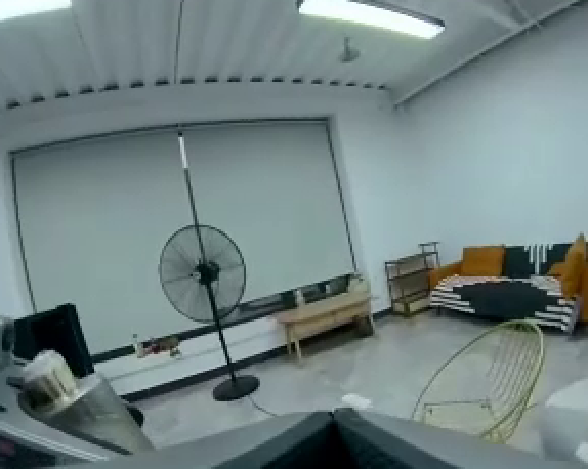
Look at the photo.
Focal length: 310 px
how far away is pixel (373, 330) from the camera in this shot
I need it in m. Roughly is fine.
3.1 m
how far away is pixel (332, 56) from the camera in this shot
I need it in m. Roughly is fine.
2.9 m
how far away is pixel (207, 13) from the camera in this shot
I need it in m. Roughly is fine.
2.1 m
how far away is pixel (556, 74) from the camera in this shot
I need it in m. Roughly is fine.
2.1 m
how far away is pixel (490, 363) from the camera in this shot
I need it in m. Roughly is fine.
1.8 m
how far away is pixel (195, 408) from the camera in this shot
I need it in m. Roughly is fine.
2.2 m
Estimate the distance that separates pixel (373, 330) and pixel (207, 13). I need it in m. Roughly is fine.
3.2 m
